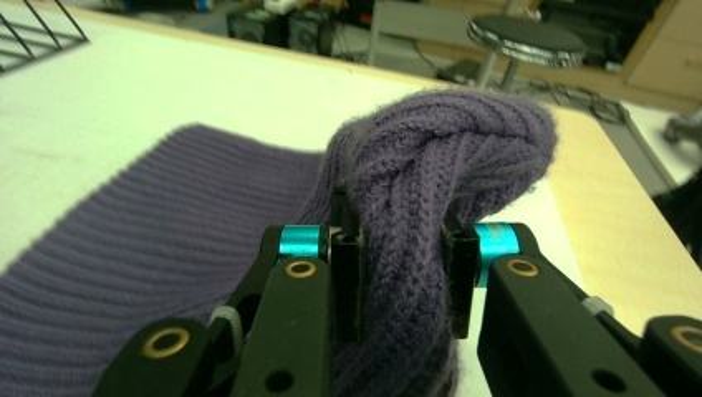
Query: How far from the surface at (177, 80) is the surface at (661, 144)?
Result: 2252 millimetres
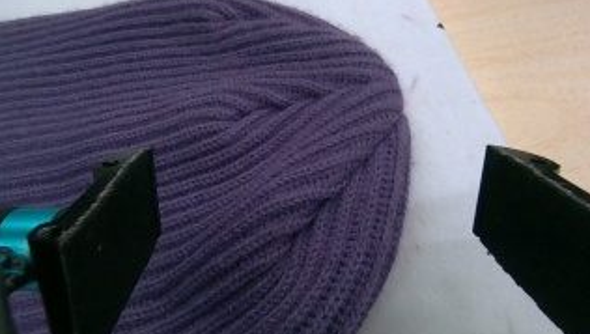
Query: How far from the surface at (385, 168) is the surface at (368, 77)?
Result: 35 millimetres
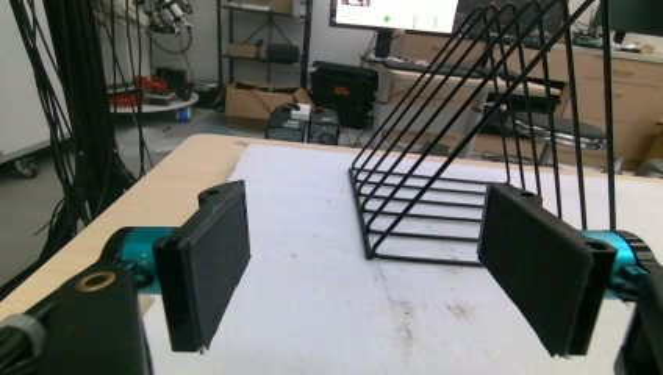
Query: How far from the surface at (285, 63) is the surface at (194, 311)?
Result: 3025 millimetres
